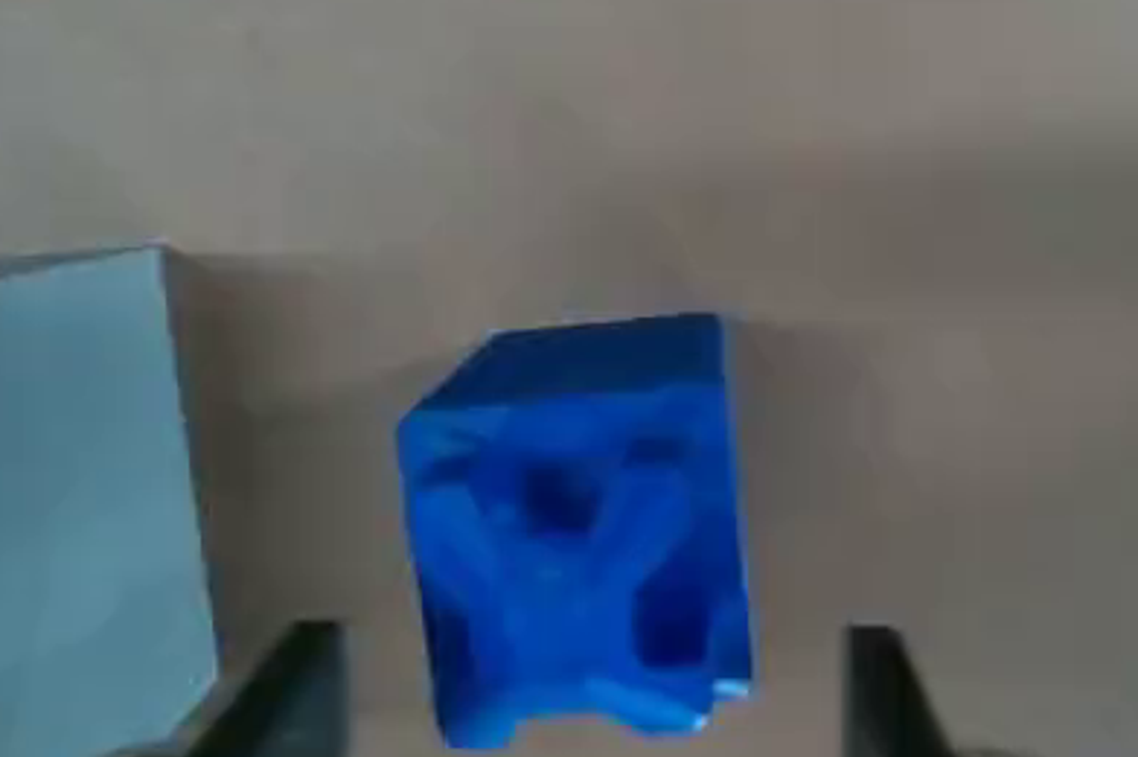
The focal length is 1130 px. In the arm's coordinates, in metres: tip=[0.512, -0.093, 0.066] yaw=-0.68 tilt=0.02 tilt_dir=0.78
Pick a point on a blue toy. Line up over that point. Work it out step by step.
Blue toy: at (574, 525)
Spot straight below the gripper: (600, 664)
Error right in the image ≈ -0.003 m
Error up in the image ≈ 0.022 m
Image right, in the arm's axes = (cos(yaw), sin(yaw)) = (cos(-0.68), sin(-0.68)) = (0.778, -0.629)
Image up, in the arm's axes = (-sin(yaw), cos(yaw)) = (0.629, 0.778)
Move = error right · image right + error up · image up = -0.003 · (0.778, -0.629) + 0.022 · (0.629, 0.778) = (0.012, 0.019) m
New position = tip + move = (0.512, -0.093) + (0.012, 0.019) = (0.524, -0.074) m
Distance to move = √(0.012² + 0.019²) = 0.022 m
Already lined up (within 0.02 m)? 0.022 ≥ 0.02, so no
